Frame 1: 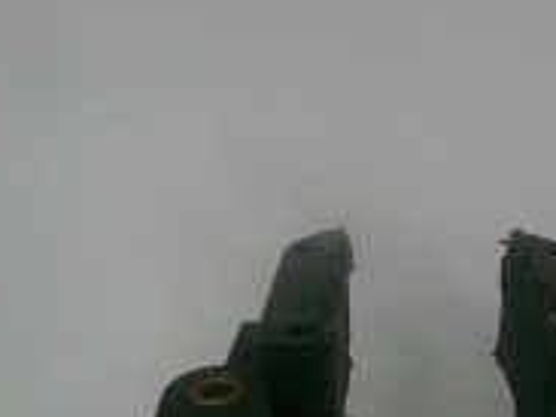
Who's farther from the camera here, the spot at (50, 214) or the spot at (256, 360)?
the spot at (50, 214)
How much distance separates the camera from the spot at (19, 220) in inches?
8.1 in
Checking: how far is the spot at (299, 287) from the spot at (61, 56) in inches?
7.3 in
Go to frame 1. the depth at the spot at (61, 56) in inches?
9.7 in
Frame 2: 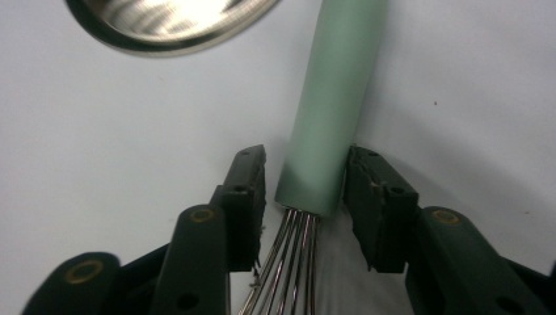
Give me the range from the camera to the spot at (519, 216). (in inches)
4.0 in
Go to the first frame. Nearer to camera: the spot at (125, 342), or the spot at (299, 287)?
the spot at (299, 287)
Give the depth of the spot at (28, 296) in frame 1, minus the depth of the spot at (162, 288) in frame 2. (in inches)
5.6 in
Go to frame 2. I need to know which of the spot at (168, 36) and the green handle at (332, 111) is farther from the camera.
the spot at (168, 36)
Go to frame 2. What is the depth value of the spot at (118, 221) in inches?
5.3 in
